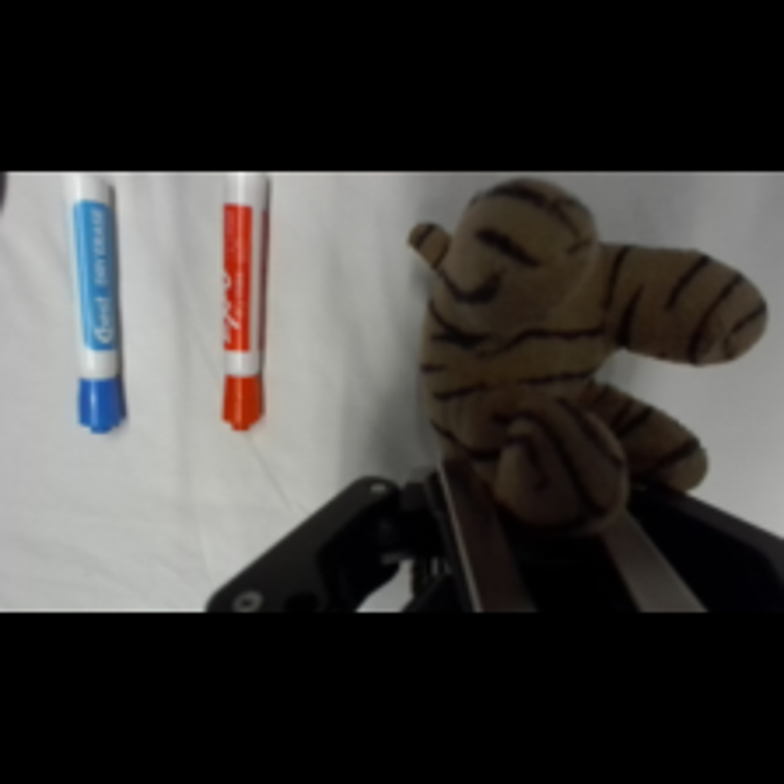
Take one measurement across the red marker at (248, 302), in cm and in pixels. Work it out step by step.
True span ≈ 1.7 cm
Opposite edges: (227, 302), (265, 303)
Span in pixels = √((265 − 227)² + (303 − 302)²) = 38 px
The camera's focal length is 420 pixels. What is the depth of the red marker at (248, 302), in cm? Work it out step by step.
Depth = focal length × true span ÷ span in pixels = 420 × 1.7 ÷ 38 = 18.8 cm
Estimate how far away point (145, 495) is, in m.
0.237
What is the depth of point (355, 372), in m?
0.214
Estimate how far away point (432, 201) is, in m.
0.193
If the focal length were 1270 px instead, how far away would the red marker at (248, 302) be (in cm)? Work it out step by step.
Depth = focal length × true span ÷ span in pixels = 1270 × 1.7 ÷ 38 = 56.8 cm
